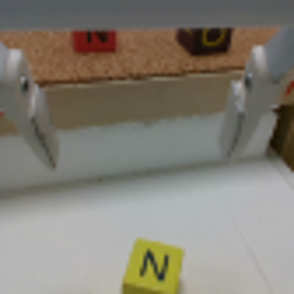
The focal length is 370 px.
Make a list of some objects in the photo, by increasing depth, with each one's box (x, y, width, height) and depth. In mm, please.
yellow letter block: [122, 238, 60, 56], 228 mm
red letter block: [74, 32, 42, 20], 295 mm
dark brown letter block: [175, 28, 56, 28], 301 mm

